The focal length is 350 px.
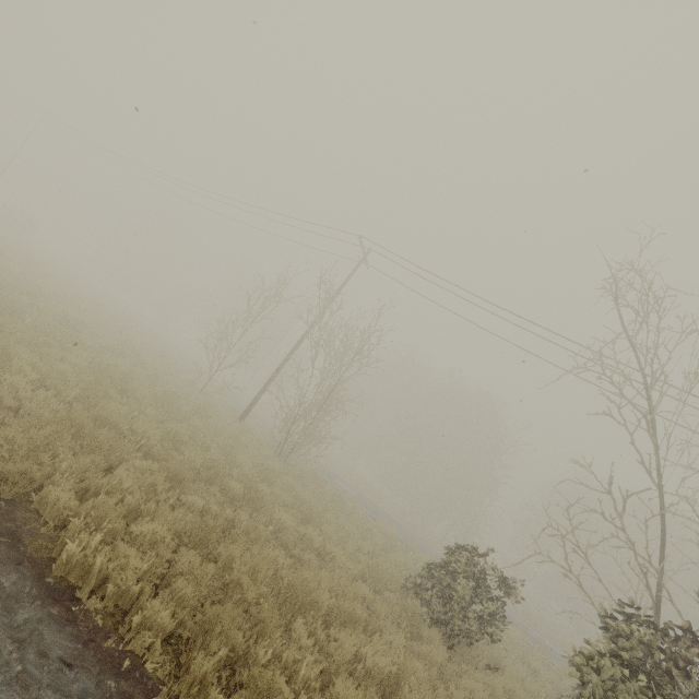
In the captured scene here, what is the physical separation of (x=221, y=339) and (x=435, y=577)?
44.6 feet

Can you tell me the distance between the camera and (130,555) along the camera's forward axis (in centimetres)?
408

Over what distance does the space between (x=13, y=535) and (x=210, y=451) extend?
5856 mm

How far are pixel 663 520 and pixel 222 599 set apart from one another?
943 centimetres

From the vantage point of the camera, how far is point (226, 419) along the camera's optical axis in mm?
17547

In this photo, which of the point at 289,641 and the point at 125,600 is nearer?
the point at 125,600

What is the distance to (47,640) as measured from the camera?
3.10 metres

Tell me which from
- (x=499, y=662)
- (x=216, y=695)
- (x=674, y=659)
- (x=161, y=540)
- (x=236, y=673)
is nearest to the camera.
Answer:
(x=216, y=695)

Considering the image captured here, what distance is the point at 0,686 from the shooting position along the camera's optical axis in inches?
104

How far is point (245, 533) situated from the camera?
675 centimetres

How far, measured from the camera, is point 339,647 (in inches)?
207

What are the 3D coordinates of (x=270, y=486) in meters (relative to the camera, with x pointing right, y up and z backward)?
(-2.49, -4.32, -11.01)

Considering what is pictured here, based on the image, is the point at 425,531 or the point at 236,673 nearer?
the point at 236,673

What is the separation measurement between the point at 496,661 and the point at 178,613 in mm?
9273

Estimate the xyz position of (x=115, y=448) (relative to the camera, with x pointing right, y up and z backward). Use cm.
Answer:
(-421, -178, -628)

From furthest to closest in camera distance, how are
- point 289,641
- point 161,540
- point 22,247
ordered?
1. point 22,247
2. point 289,641
3. point 161,540

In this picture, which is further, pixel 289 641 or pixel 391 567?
pixel 391 567

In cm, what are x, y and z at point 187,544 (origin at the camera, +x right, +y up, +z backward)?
(-255, -307, -550)

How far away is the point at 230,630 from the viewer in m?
3.87
